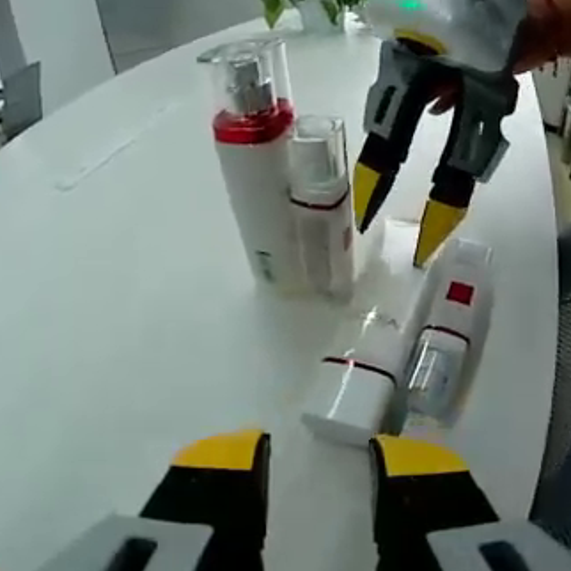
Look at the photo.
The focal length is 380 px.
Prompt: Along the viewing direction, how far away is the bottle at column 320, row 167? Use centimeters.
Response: 18.2 cm.

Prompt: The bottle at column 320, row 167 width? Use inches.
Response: 1.2 in.

